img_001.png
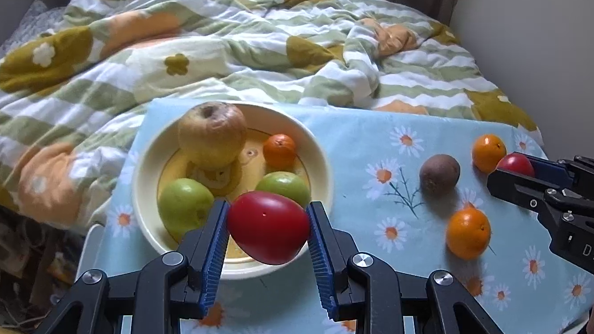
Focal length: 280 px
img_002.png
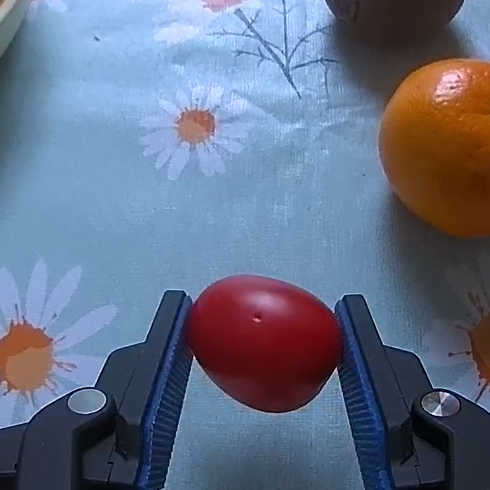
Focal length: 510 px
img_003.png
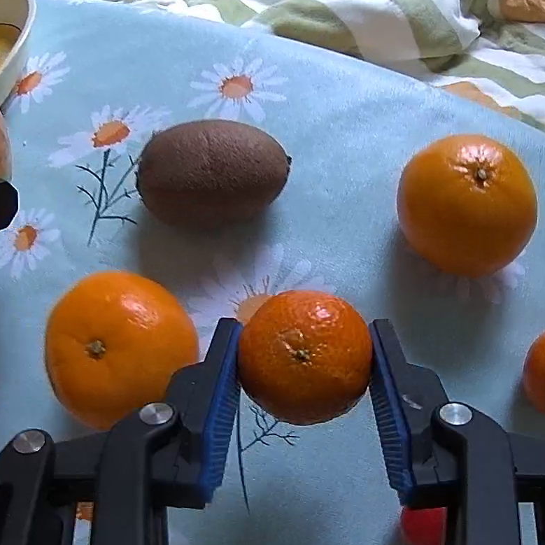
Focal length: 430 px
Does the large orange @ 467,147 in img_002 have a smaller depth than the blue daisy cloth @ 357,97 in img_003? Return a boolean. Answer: True
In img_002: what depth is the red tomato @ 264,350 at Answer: Roughly 10.0 centimetres.
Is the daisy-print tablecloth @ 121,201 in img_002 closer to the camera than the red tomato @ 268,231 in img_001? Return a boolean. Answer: False
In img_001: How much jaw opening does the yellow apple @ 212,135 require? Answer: Roughly 6.8 centimetres.
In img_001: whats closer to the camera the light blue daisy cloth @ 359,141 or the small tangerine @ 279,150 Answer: The small tangerine.
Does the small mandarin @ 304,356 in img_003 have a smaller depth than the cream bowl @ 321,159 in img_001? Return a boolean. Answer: True
